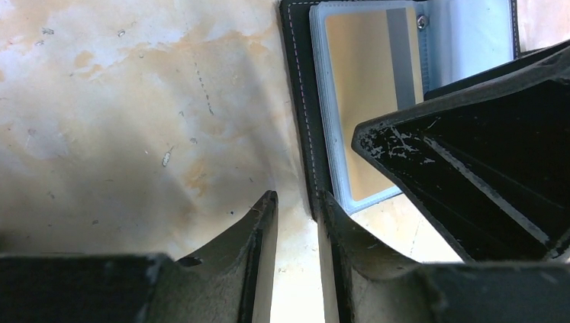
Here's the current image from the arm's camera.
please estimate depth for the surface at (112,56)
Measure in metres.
0.121 meters or so.
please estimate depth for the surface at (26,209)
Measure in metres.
0.119 meters or so.
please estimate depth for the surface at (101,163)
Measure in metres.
0.125 meters or so.
